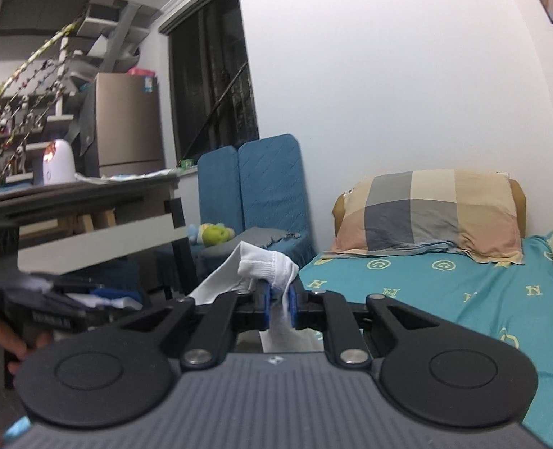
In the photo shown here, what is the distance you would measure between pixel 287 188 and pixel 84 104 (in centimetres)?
185.8

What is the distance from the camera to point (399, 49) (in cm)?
92.6

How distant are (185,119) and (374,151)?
4.795 feet

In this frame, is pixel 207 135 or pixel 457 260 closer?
pixel 457 260

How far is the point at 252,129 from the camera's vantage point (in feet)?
4.990

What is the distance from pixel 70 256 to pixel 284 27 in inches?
58.00

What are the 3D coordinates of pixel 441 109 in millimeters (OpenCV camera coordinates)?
(702, -484, 898)

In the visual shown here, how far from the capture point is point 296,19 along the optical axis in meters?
1.147

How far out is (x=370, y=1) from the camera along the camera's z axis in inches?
35.93

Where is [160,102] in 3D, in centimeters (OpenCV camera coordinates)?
(-95.7, -99.7, 188.1)

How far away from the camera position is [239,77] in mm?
1493

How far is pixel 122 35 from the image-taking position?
1.595 meters

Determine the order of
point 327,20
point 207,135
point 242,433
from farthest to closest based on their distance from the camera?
point 207,135 > point 327,20 > point 242,433

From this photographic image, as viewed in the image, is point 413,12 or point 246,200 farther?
point 246,200

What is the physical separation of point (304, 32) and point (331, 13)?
0.188 metres

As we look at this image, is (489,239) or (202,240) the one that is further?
(202,240)

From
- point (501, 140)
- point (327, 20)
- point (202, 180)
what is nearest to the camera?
point (501, 140)

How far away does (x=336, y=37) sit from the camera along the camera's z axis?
1069 mm

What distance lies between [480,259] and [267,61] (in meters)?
1.401

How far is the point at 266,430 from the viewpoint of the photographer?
0.036 meters

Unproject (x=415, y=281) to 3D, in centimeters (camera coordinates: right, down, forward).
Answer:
(34.3, 14.4, 58.7)

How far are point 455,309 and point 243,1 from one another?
1920mm

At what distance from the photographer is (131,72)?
1624 mm
